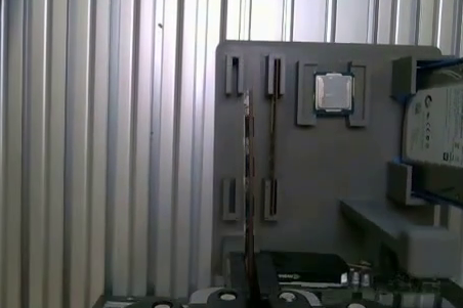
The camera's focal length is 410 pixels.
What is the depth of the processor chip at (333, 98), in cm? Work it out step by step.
Actual size ≈ 3.5 cm
Edge pixels: (333, 73), (333, 113)
Apparent size = 113 - 73 = 40 px
Depth = focal length × actual size / apparent size = 410 × 3.5 / 40 = 35.9 cm
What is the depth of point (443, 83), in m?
0.304
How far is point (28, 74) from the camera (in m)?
0.367
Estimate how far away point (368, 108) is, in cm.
35.5
